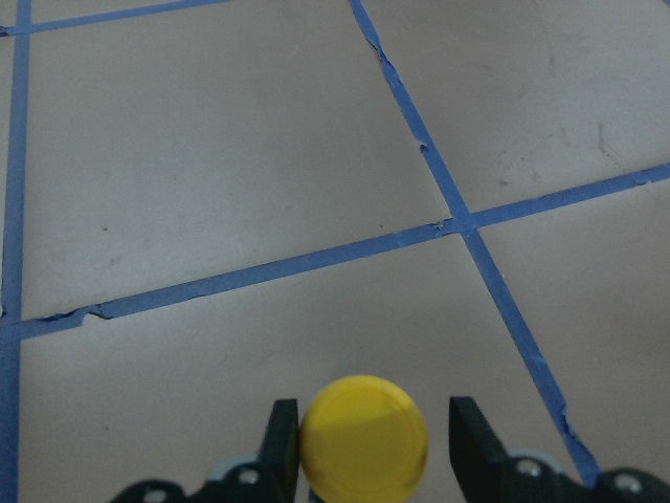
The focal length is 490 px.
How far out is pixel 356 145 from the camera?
11.96 inches

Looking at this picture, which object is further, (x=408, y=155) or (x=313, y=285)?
(x=408, y=155)

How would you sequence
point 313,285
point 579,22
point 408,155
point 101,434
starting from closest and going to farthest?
point 101,434 < point 313,285 < point 408,155 < point 579,22

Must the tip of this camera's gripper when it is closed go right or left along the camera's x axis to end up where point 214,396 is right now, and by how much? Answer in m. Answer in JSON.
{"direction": "left", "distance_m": 0.069}

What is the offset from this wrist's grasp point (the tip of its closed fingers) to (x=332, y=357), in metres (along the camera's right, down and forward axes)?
(-0.014, -0.006, 0.076)

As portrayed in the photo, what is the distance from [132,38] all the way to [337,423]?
1.065 feet

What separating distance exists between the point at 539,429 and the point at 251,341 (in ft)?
0.460

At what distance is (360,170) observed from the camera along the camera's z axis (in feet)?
0.964

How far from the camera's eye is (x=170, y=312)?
0.809 feet

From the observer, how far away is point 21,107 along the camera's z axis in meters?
0.316

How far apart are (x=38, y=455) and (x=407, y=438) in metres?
0.171

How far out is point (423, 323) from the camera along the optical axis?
24.6 centimetres

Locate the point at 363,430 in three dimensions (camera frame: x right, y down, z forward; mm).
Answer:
(8, 54, 146)

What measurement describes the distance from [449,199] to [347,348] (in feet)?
0.356

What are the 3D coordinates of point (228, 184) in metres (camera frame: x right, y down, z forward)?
(-0.064, -0.039, 0.287)

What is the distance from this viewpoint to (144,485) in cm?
10.4

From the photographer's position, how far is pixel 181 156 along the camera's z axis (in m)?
0.297

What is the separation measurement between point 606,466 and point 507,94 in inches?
9.07

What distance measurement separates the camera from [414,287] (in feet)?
0.839

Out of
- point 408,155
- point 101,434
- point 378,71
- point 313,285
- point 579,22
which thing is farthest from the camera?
point 579,22

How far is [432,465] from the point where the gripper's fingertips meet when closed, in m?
0.071

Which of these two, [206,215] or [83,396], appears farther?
[206,215]

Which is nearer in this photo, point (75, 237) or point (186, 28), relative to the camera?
point (75, 237)

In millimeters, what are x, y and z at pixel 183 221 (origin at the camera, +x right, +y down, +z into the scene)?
(-86, -17, 274)

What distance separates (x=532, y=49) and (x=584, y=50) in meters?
0.038

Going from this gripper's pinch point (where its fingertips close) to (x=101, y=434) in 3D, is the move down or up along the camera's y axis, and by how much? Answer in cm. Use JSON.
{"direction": "down", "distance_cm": 2.4}

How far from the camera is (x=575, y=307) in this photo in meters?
0.251
